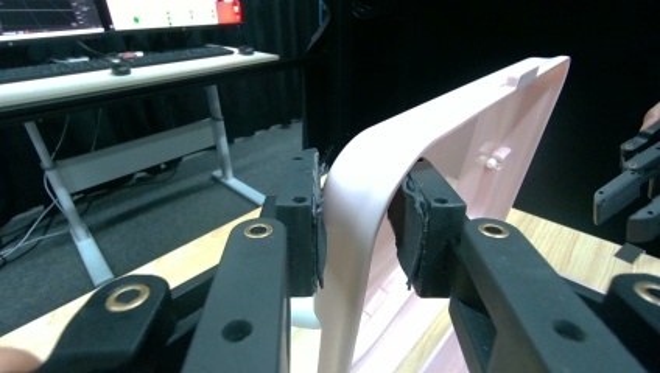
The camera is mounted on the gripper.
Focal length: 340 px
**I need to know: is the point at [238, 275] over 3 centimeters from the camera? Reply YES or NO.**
YES

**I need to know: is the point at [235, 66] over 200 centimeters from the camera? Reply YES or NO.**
NO

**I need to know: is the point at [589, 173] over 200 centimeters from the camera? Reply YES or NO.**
NO

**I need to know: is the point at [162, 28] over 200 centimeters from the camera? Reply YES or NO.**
NO

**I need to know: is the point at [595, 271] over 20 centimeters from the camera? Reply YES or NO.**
YES

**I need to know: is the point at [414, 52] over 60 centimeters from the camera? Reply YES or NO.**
YES

